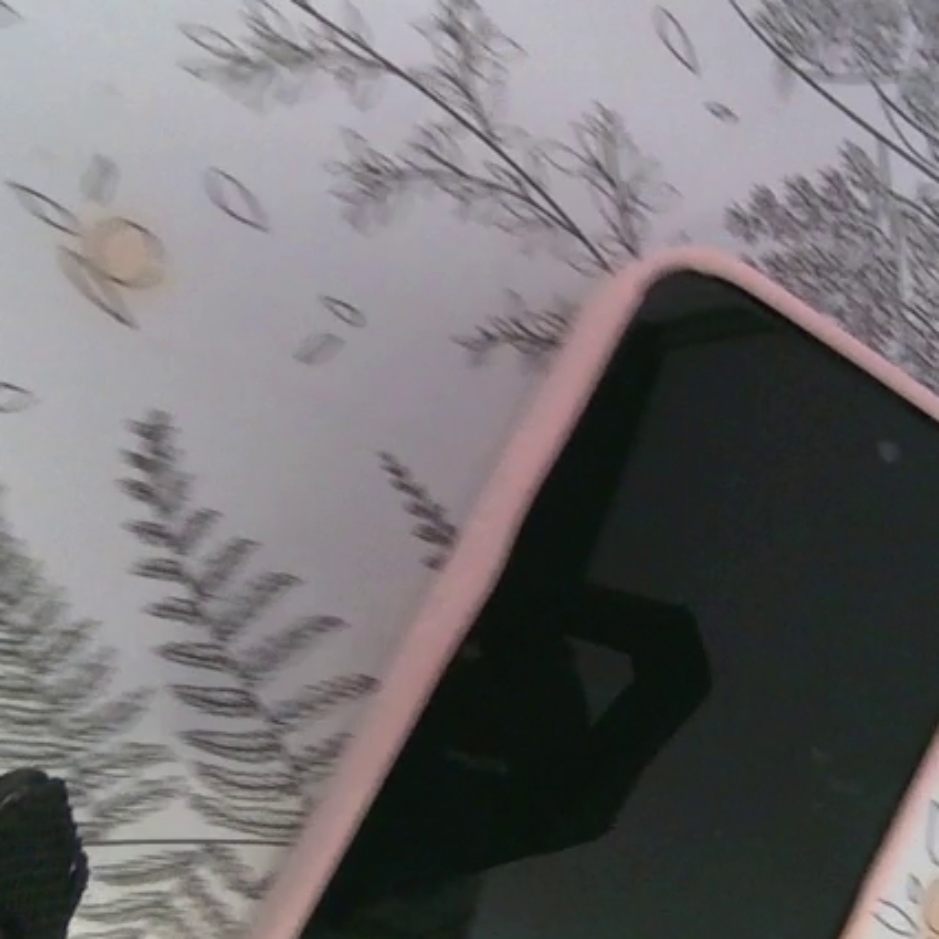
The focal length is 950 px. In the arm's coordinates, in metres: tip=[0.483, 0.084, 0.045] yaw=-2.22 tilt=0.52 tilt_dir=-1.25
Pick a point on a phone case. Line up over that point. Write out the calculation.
Phone case: pixel (480, 551)
Spot straight below the gripper: (475, 749)
Error right in the image ≈ 0.001 m
Error up in the image ≈ 0.025 m
Image right, in the arm's axes = (cos(yaw), sin(yaw)) = (cos(-2.22), sin(-2.22)) = (-0.605, -0.797)
Image up, in the arm's axes = (-sin(yaw), cos(yaw)) = (0.797, -0.605)
Move = error right × image right + error up × image up = 0.001 × (-0.605, -0.797) + 0.025 × (0.797, -0.605) = (0.019, -0.016) m
Goal = tip + move = (0.483, 0.084) + (0.019, -0.016) = (0.502, 0.068) m
Distance to move = √(0.019² + (-0.016)²) = 0.025 m
Lined up before moving (within 0.02 m)? 0.025 ≥ 0.02, so no
